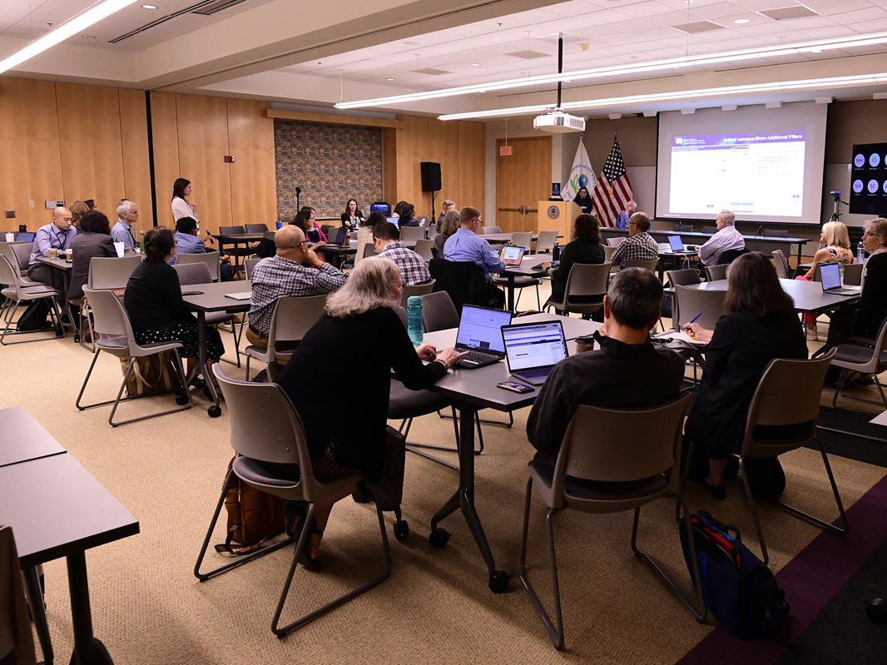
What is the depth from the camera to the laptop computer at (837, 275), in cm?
558.2
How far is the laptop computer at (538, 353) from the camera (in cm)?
304.5
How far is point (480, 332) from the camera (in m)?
3.320
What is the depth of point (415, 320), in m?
3.769
